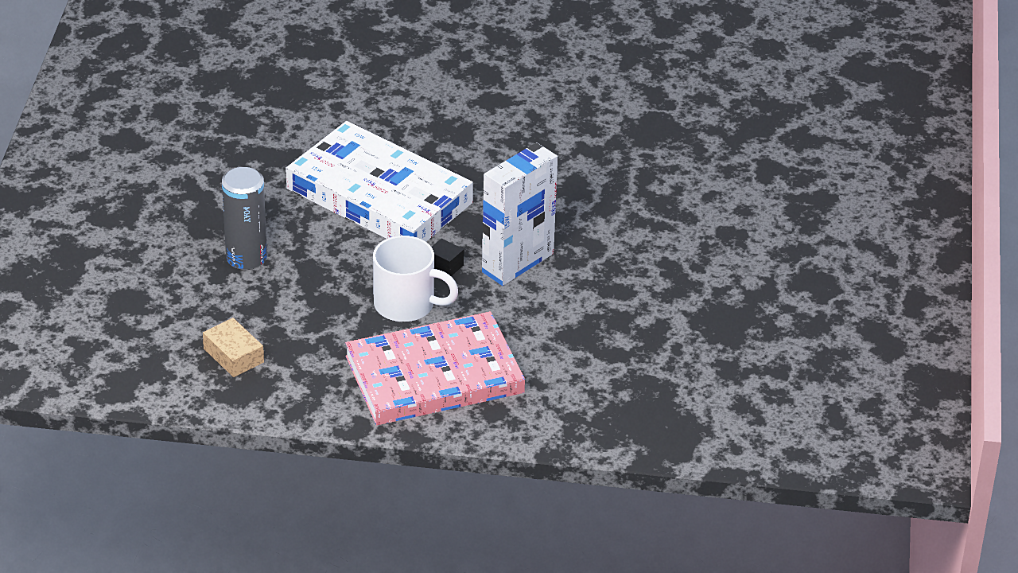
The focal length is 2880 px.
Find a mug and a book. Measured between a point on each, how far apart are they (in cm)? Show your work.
Mug: pixel (407, 279), depth: about 360.4 cm
Book: pixel (434, 368), depth: about 355.1 cm
Gap in the image plane: about 11.4 cm
Depth gap = 360.4 - 355.1 = 5.3 cm
Straight-line distance = sqrt(gap in the image plane^2 + depth gap^2) = sqrt(11.4^2 + 5.3^2) = 12.6 cm
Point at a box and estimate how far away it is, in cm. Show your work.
Pixel: (378, 184)
Opposite edges: (307, 151), (450, 220)
Apparent size = sqrt((450 - 307)^2 + (220 - 151)^2) = 159 px
True size: about 22.1 cm
Distance from the camera = focal length * true size / apparent size = 2880 * 22.1 / 159 = 400.3 cm
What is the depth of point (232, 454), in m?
4.527
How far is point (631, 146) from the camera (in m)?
3.930
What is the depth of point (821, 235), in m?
3.795
